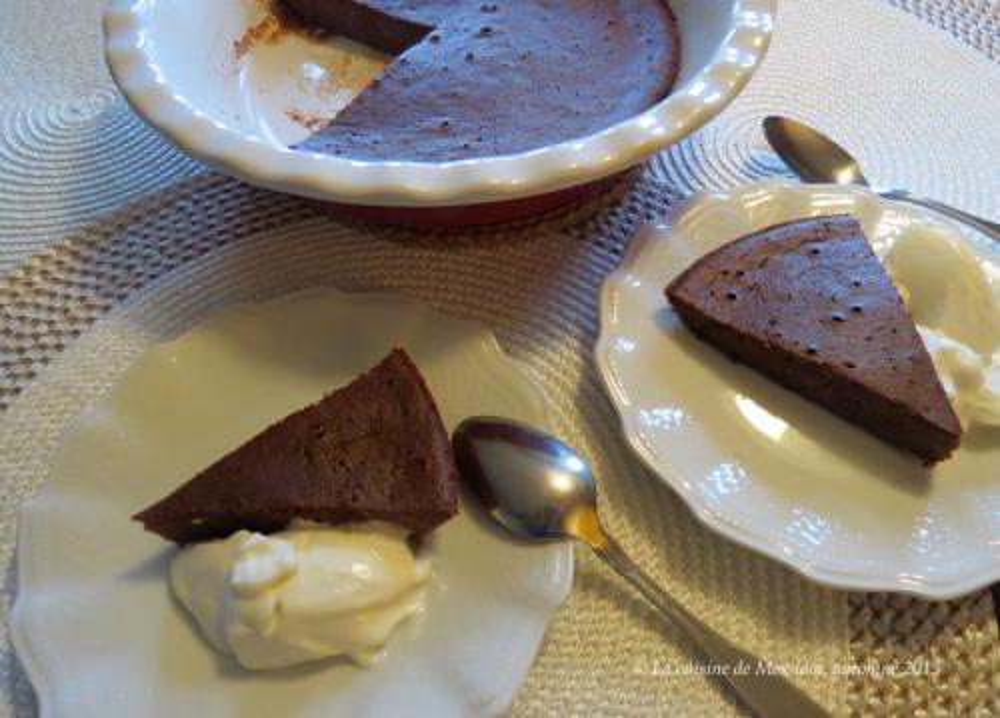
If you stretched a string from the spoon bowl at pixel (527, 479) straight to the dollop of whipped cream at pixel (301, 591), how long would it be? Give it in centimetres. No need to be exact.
9
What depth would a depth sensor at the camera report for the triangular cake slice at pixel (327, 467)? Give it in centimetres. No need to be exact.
48
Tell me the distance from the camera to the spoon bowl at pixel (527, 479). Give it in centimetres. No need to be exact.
48
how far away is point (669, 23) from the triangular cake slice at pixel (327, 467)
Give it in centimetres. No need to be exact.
28
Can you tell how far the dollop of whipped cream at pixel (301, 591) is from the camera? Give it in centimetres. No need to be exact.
44
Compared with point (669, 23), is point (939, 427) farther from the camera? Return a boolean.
False
